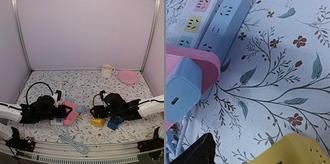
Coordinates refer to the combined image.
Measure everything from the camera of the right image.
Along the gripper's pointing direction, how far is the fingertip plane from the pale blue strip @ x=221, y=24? 0.176 m
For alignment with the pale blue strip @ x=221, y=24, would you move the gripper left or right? left
